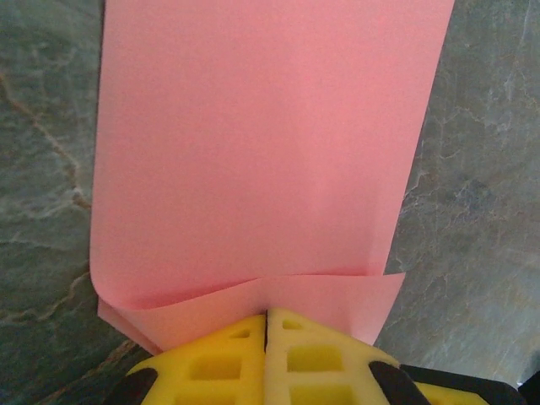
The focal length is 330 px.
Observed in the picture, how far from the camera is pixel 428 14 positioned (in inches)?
4.28

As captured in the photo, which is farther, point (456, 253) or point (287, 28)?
point (456, 253)

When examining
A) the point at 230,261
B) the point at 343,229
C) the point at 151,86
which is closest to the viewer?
the point at 151,86

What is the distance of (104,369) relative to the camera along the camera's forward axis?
0.220 ft

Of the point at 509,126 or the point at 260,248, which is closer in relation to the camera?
the point at 260,248

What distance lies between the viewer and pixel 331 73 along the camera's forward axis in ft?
0.288

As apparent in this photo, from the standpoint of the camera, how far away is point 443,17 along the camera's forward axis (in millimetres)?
114

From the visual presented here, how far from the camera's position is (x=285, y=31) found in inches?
3.00

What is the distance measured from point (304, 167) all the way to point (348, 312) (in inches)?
2.32

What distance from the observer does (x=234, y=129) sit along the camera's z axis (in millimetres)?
74

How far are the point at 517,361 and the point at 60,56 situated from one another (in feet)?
1.479

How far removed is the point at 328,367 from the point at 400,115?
0.273 ft

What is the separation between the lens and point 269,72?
0.249 feet

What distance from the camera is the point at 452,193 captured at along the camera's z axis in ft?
0.497

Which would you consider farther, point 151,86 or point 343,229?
point 343,229

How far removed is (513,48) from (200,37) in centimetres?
16.5

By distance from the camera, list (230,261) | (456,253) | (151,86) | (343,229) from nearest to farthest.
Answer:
(151,86) < (230,261) < (343,229) < (456,253)

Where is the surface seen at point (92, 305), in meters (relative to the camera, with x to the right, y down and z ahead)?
(-0.033, 0.020, 0.063)

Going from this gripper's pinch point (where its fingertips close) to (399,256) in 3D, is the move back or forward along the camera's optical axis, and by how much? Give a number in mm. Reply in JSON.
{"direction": "forward", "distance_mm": 40}

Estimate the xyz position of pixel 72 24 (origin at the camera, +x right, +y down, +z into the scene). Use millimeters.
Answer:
(-30, -28, 51)

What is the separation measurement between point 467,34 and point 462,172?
0.192 ft

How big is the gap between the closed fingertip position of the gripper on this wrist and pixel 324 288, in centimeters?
2.2

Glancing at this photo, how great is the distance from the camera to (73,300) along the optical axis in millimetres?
61

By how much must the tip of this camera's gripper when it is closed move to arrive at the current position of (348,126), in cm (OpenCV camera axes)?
(2.3, -5.7, 0.3)

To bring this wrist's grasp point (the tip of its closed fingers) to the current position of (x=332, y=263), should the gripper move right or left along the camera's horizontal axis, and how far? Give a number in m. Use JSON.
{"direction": "right", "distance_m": 0.020}

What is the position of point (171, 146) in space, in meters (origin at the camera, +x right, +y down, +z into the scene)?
(-0.019, -0.011, 0.066)

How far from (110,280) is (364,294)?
3.49 inches
